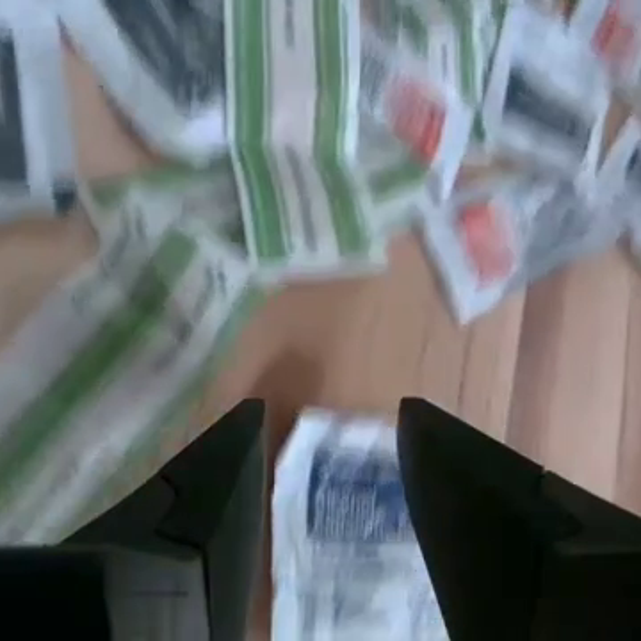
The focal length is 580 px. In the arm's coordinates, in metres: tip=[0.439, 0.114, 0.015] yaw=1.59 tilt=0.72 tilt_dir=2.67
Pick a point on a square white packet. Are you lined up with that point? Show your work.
Square white packet: pixel (337, 517)
Spot straight below the gripper: (289, 427)
Offset right in the image: about 0.013 m
Offset up in the image: about -0.020 m
Image right, in the arm's axes = (cos(yaw), sin(yaw)) = (cos(1.59), sin(1.59)) = (-0.019, 1.000)
Image up, in the arm's axes = (-sin(yaw), cos(yaw)) = (-1.000, -0.019)
Move = offset right * image right + offset up * image up = 0.013 * (-0.019, 1.000) + (-0.020) * (-1.000, -0.019) = (0.020, 0.013) m
New position = tip + move = (0.439, 0.114) + (0.020, 0.013) = (0.459, 0.127) m
Distance to move = sqrt(0.020^2 + 0.013^2) = 0.024 m
Lined up (within 0.02 m)? 0.024 >= 0.02, so no
